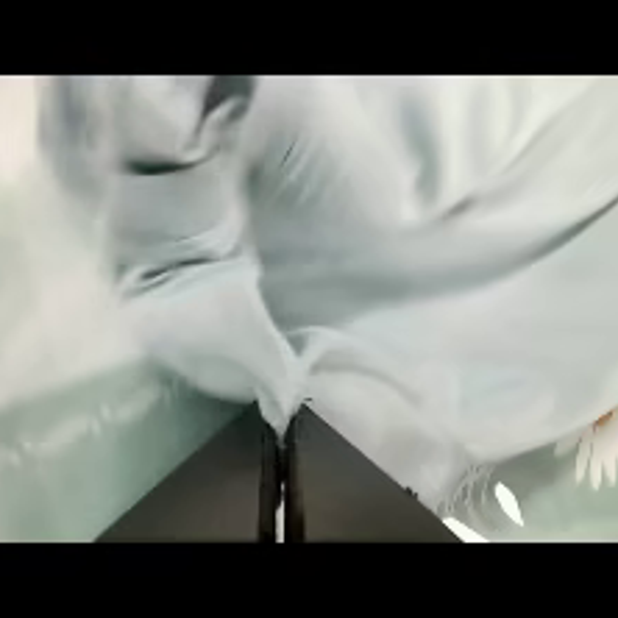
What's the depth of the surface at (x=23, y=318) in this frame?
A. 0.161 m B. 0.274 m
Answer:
B
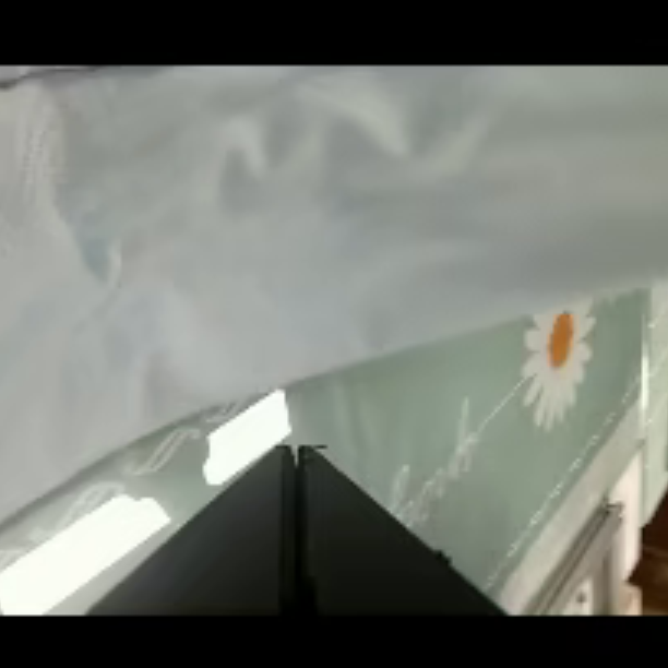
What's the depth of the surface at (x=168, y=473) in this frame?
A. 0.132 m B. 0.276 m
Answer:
B
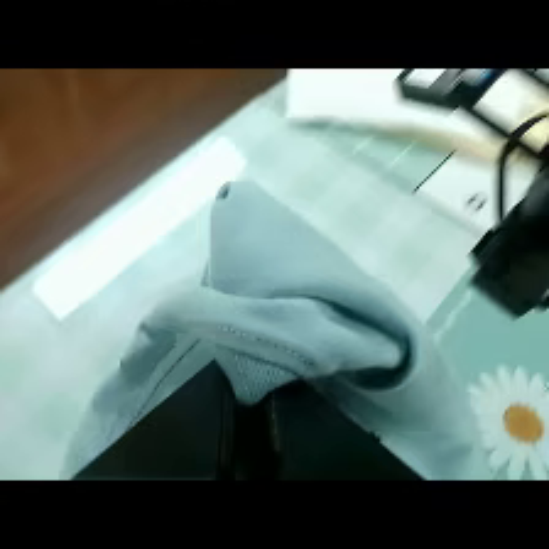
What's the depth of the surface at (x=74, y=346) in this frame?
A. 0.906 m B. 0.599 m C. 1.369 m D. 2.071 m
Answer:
B
